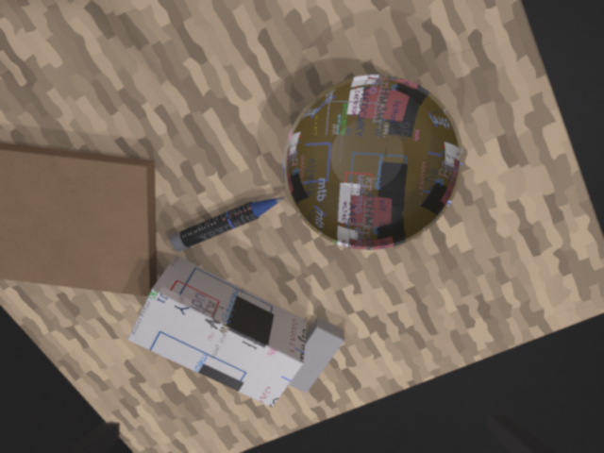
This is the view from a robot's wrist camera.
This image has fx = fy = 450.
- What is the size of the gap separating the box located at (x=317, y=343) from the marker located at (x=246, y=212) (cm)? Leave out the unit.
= 13
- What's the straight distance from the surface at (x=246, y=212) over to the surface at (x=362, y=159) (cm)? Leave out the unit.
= 12
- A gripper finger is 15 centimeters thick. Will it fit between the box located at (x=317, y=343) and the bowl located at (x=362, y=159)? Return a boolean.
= false
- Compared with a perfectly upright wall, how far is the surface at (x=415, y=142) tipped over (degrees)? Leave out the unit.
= 61
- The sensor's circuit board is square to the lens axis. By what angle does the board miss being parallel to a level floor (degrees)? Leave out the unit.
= 22
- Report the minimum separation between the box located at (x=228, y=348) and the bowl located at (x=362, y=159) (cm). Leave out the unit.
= 11
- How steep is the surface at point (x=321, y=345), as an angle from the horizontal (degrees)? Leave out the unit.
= 0
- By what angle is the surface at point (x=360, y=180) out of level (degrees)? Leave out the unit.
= 0
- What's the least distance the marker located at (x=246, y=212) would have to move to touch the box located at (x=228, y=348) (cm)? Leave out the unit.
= 1
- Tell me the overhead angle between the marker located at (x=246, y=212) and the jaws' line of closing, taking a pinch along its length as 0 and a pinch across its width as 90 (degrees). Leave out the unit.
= 23
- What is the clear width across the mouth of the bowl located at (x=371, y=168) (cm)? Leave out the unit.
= 14
